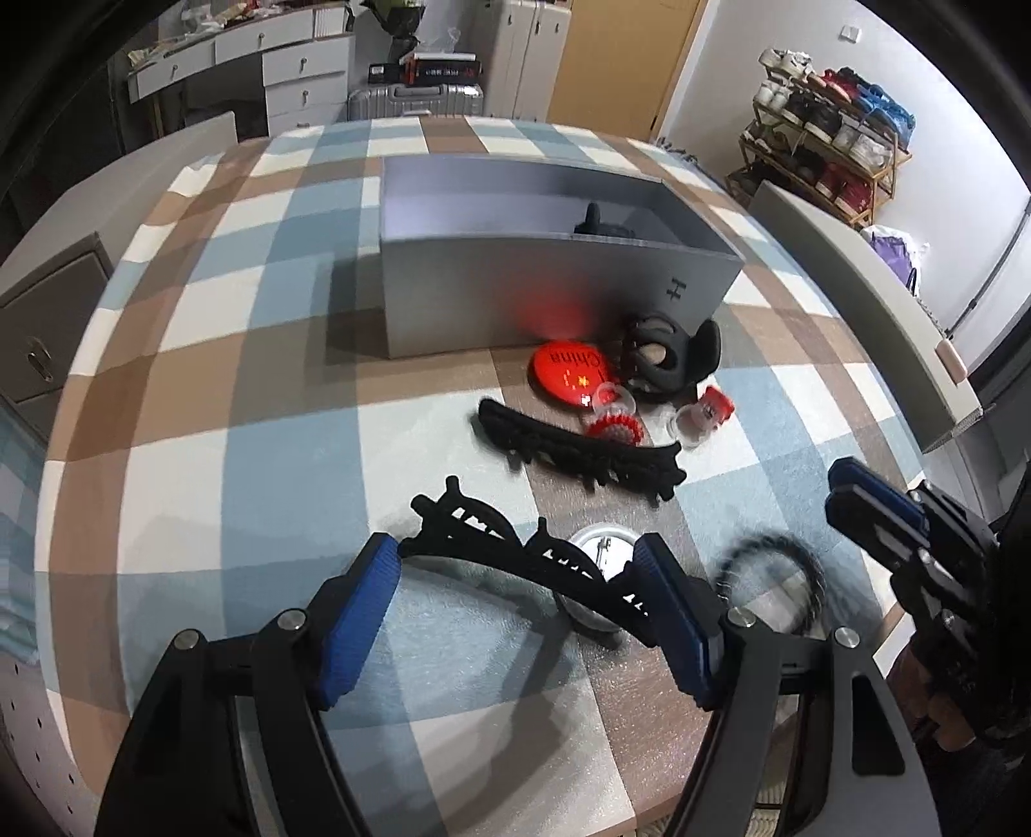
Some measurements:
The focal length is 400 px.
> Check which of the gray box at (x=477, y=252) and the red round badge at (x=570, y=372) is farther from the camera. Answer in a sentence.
I think the red round badge.
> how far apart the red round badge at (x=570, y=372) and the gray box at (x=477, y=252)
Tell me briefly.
Close to 7.0cm.
